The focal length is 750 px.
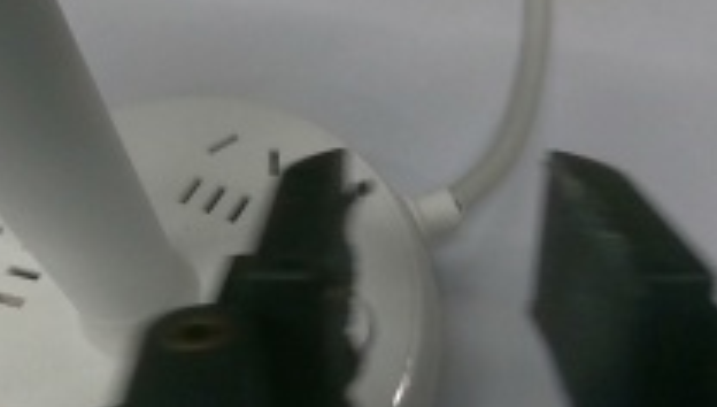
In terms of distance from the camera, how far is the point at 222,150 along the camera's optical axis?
17.4 cm

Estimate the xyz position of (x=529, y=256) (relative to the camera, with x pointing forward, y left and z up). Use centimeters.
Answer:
(18.7, -4.3, -1.3)

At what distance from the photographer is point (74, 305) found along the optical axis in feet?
0.460

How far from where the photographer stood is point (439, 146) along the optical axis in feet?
0.688

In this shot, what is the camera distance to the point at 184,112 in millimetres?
181

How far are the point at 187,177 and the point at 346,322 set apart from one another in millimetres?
95

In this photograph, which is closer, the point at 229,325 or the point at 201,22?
the point at 229,325

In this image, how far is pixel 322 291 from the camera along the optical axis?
7.7 cm

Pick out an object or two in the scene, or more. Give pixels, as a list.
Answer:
- white cable (532, 56)

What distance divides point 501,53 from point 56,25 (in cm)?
16.0

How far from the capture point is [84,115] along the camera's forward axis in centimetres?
10.5

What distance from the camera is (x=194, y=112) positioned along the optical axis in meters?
0.181

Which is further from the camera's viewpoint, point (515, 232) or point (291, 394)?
point (515, 232)

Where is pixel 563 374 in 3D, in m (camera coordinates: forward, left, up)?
(0.095, -0.026, -0.022)

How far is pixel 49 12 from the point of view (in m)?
0.094

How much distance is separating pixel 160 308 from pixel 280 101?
3.91 inches

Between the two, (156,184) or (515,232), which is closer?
(156,184)

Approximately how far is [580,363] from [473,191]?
102 millimetres
